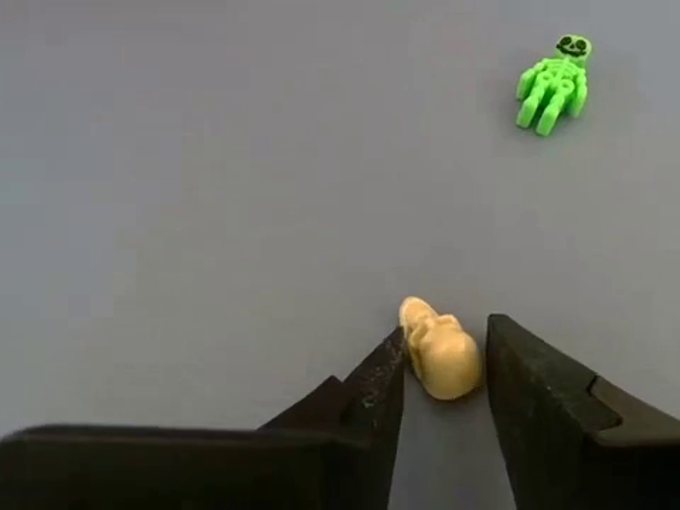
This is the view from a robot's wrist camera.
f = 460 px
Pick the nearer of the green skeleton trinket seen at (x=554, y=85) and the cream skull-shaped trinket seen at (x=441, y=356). the cream skull-shaped trinket
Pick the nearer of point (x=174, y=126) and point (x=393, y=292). point (x=393, y=292)
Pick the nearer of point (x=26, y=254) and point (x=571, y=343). point (x=571, y=343)
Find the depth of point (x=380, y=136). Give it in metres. 0.138 meters
